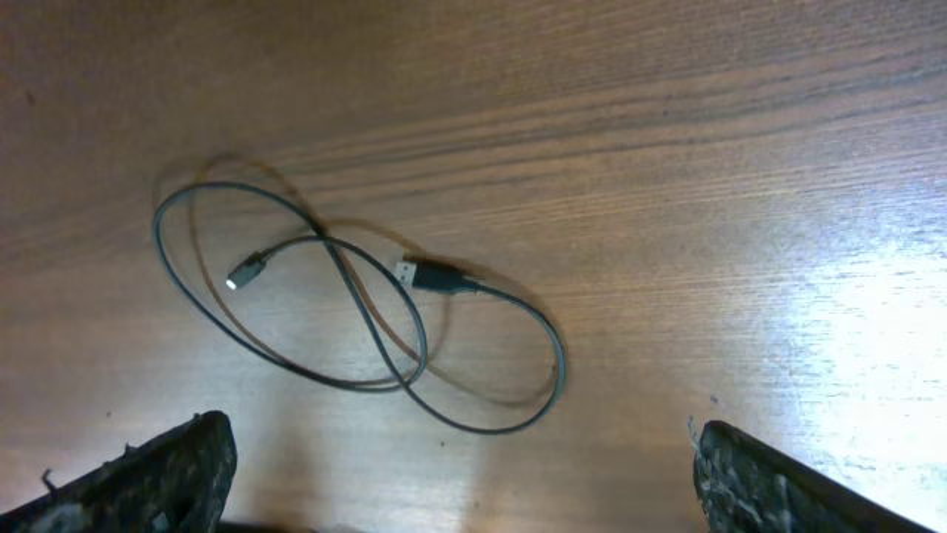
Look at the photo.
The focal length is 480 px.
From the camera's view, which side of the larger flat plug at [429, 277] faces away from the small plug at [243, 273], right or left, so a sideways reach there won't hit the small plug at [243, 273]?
right
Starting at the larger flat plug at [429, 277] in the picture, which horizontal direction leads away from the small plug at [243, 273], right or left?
right
